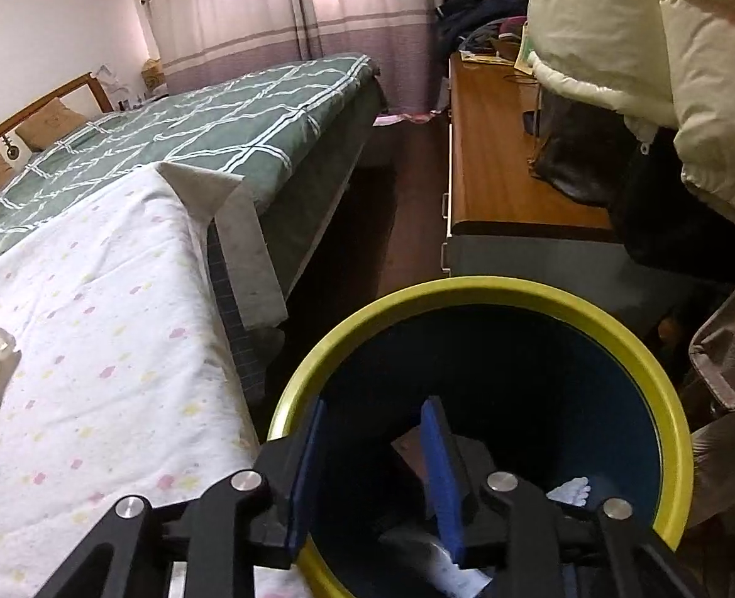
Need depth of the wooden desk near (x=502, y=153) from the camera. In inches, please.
about 26.9 in

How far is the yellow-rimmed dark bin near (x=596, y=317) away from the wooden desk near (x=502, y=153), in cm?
about 56.4 cm

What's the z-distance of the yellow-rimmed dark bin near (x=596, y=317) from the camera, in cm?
about 21.6 cm

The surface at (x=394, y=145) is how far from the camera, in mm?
about 2312 mm

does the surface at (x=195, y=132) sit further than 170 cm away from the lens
no

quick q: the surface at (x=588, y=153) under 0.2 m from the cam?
no

